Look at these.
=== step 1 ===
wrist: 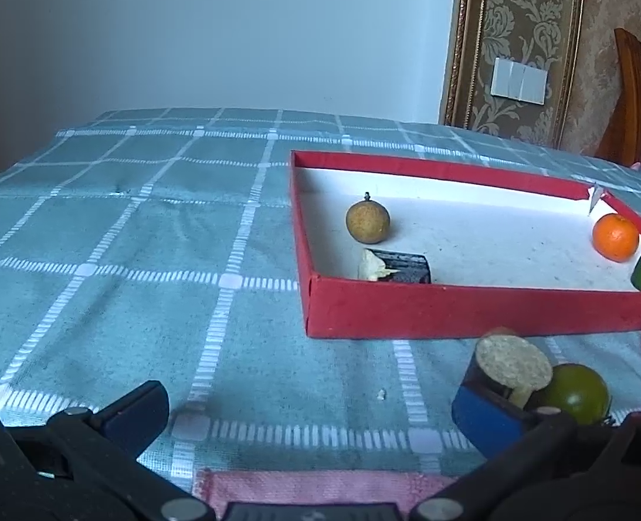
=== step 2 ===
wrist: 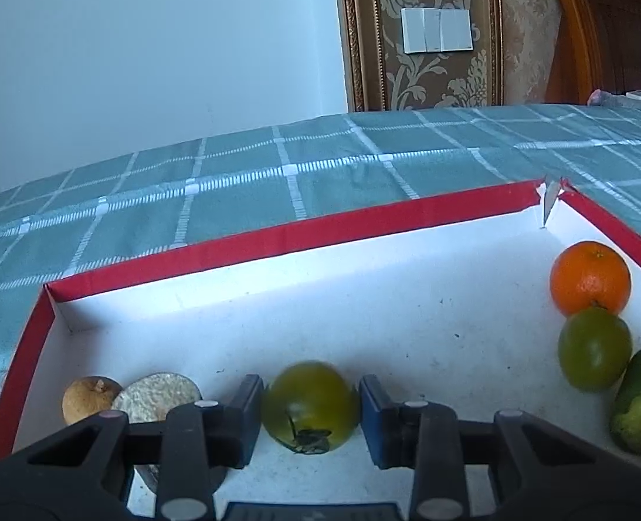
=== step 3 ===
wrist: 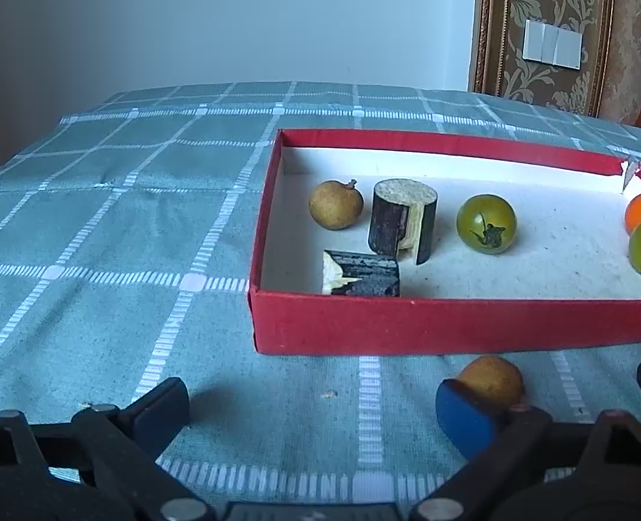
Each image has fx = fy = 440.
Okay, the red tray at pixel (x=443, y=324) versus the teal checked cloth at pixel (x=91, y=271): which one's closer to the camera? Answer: red tray
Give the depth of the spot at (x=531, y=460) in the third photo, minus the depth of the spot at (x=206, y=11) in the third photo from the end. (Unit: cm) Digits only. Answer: -64.9
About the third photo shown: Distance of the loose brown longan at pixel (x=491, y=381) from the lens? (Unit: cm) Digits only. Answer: 13.9
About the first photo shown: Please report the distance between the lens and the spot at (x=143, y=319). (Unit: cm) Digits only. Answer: 20.5
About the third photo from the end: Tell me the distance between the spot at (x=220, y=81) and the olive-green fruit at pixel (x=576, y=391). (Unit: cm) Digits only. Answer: 83.0
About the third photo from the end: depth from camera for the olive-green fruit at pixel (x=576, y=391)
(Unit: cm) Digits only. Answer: 14.4
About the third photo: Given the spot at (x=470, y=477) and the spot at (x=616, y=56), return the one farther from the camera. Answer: spot at (x=616, y=56)
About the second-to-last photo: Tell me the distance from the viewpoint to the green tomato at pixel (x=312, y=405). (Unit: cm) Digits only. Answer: 13.7
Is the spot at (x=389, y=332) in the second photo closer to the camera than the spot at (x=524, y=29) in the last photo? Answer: Yes.
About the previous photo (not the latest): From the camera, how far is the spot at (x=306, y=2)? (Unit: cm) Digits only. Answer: 70.8
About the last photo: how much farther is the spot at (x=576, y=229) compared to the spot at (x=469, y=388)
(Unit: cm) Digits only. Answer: 14.6
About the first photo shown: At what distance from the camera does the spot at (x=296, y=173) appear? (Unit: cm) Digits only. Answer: 32.3
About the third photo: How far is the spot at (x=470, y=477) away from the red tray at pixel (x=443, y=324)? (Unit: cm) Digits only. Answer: 9.9
